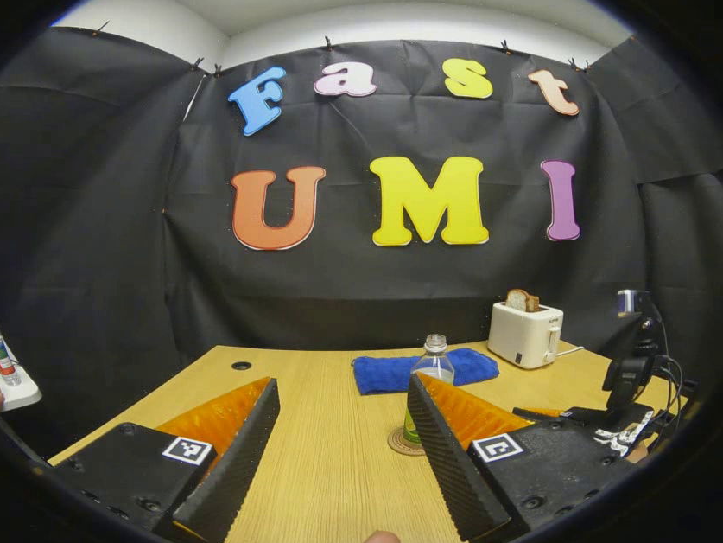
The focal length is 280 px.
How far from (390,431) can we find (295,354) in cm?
40.8

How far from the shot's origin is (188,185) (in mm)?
711

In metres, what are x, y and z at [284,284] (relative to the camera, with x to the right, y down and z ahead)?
(-0.210, 0.043, 0.725)

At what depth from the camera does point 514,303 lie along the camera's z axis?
2.063 ft

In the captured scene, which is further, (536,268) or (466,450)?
(536,268)

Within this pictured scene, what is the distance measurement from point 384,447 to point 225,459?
336 millimetres

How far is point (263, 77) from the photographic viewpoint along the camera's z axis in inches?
28.95

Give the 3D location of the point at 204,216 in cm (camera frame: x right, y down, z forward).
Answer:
(-47.6, -18.9, 71.8)

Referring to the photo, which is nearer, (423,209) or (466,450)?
(466,450)

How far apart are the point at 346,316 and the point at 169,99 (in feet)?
3.577

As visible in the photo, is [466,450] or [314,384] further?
[314,384]

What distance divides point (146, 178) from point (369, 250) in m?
0.752

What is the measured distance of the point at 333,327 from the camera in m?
0.734

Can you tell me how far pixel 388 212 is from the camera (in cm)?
70.9

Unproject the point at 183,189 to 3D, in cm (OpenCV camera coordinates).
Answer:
(-57.0, -29.9, 70.9)

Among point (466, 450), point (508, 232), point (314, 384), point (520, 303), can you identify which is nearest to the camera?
point (466, 450)

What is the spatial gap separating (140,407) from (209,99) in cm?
114.6

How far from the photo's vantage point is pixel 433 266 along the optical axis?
0.712m

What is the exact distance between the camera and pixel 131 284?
23.07 inches

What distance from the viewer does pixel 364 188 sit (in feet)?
2.339

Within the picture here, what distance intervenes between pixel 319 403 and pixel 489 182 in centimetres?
76.4

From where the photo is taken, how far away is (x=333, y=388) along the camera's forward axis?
0.504 meters

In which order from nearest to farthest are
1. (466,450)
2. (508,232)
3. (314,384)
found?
(466,450), (314,384), (508,232)
